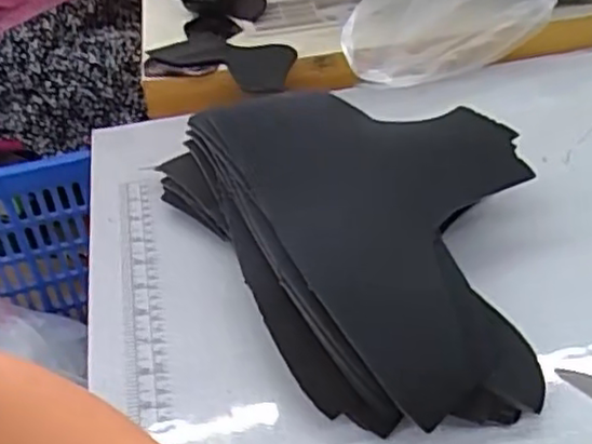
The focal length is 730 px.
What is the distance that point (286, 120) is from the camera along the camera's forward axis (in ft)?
1.82

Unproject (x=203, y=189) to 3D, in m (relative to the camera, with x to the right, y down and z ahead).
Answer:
(-0.068, -0.024, 0.533)

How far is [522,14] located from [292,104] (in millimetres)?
254

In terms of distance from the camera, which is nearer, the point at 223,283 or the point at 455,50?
the point at 223,283

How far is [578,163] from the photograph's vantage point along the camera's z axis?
590 millimetres

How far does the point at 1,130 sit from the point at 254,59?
0.61m

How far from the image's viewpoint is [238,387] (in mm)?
429

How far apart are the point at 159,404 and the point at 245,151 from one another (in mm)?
195

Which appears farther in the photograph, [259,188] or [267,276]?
[259,188]

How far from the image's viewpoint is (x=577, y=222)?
53.9cm

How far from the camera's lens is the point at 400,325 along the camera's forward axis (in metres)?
0.41

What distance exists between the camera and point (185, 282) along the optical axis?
1.631ft

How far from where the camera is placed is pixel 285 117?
56.1cm

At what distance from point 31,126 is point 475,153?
0.83m

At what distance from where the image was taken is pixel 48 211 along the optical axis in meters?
0.93

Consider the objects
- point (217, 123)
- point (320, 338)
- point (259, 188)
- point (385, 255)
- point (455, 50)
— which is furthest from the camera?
point (455, 50)

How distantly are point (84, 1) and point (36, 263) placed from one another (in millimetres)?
422

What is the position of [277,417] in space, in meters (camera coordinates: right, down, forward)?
(-0.011, 0.110, 0.410)

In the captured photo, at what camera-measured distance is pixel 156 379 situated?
1.433 feet

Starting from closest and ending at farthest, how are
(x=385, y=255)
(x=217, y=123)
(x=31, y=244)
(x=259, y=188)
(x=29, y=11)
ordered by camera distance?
(x=385, y=255) < (x=259, y=188) < (x=217, y=123) < (x=31, y=244) < (x=29, y=11)

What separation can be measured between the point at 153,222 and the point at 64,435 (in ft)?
0.80

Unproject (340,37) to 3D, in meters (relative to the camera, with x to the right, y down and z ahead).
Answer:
(0.042, -0.174, 0.687)

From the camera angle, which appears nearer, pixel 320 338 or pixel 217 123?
pixel 320 338
